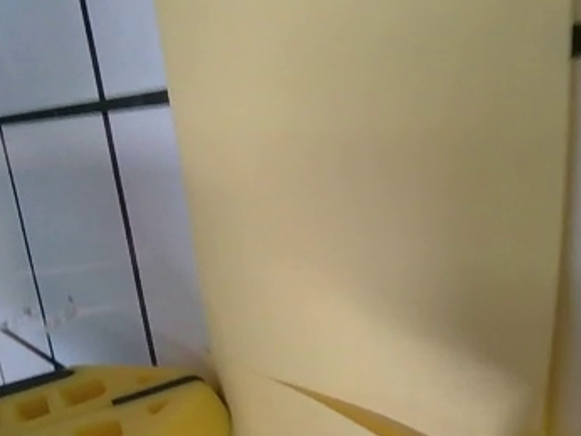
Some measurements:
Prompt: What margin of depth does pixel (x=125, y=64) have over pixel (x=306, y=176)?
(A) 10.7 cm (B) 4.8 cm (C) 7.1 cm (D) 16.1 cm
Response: (B)

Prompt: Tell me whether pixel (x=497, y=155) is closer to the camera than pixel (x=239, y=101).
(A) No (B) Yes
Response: (B)

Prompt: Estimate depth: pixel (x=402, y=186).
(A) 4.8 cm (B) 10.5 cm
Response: (B)

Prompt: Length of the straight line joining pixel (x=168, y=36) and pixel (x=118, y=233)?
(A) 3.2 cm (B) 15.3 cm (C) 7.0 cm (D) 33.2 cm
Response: (C)

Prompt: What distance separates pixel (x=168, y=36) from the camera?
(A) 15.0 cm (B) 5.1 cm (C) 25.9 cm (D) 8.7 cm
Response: (A)

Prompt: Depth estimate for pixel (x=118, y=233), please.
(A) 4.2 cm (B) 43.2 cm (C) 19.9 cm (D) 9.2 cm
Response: (C)

